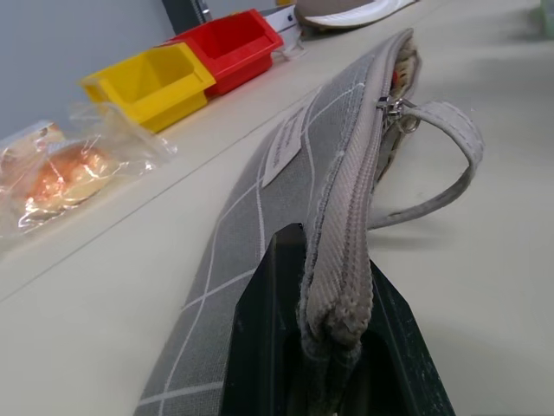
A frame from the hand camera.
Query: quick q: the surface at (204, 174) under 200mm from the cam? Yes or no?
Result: no
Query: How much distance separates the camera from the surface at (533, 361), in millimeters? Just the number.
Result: 101
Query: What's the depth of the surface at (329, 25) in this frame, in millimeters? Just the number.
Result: 524
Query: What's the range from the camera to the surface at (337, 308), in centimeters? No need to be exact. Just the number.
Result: 6
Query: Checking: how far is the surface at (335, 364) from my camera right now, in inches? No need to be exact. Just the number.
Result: 2
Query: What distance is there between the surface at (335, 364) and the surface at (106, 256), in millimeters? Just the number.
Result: 220
